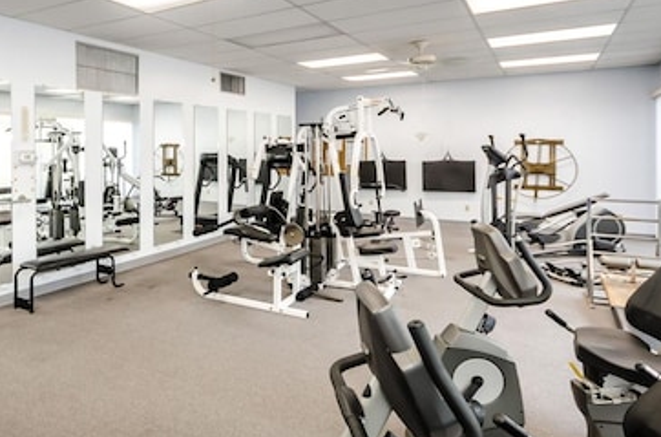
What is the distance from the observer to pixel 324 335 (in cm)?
434

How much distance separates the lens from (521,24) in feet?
20.4

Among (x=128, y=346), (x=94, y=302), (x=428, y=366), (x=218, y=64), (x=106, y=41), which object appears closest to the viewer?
(x=428, y=366)

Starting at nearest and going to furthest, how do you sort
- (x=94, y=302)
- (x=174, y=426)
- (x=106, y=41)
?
(x=174, y=426), (x=94, y=302), (x=106, y=41)

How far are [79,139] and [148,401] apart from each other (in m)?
4.55

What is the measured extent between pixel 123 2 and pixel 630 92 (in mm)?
8324

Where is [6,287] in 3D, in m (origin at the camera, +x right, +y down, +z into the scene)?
(-3.22, 0.68, 4.84)

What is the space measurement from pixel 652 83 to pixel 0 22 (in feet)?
30.5

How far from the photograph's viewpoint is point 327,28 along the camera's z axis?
5931 millimetres

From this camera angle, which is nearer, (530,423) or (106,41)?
(530,423)

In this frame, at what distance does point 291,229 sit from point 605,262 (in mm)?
2942

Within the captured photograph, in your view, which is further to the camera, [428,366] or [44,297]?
[44,297]

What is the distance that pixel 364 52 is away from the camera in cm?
738

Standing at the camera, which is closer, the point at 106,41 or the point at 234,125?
the point at 106,41

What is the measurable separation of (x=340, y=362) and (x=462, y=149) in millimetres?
9714

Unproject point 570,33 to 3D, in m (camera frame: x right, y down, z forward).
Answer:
(2.61, -2.05, 6.87)

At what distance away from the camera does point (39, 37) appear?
201 inches

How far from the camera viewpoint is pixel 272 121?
33.3 feet

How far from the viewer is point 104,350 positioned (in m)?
3.70

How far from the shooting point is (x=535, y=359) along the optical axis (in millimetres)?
4052

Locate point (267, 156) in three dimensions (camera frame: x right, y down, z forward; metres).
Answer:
(-0.74, -0.69, 6.06)

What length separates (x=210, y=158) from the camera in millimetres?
8160

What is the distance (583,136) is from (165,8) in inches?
305
